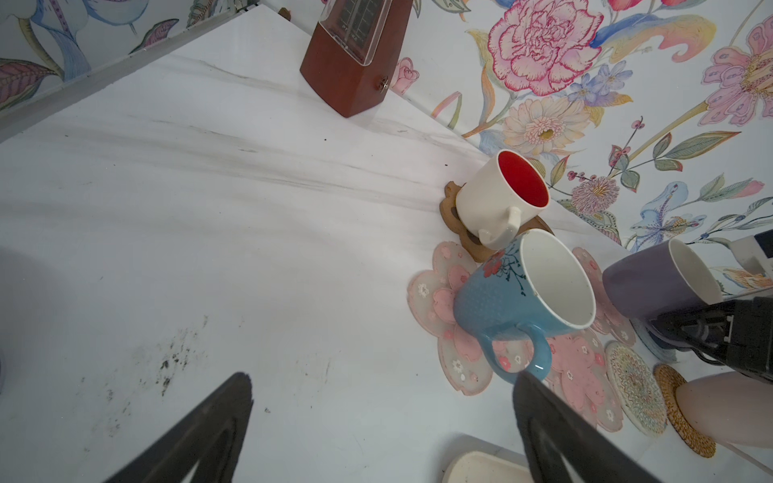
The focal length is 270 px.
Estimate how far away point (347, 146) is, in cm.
34.4
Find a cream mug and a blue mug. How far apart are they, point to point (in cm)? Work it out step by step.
Cream mug: pixel (505, 195), depth ≈ 30.0 cm
Blue mug: pixel (527, 294), depth ≈ 20.3 cm
Offset in the image plane ≈ 8.7 cm
Depth offset = 30.0 - 20.3 = 9.7 cm
Straight-line distance = √(offset in the image plane² + depth offset²) = √(8.7² + 9.7²) = 13.0 cm
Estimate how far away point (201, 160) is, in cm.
24.8
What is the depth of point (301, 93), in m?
0.35
